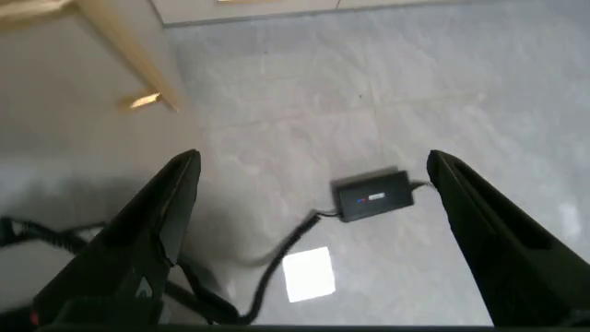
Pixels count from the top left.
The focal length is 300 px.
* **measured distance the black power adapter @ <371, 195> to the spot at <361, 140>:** 16.4 centimeters
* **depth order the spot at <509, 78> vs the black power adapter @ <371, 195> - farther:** the spot at <509, 78>
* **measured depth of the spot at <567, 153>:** 100.1 centimeters
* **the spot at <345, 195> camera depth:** 81.8 centimeters
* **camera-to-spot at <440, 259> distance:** 90.3 centimeters
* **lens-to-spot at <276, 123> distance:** 83.3 centimeters
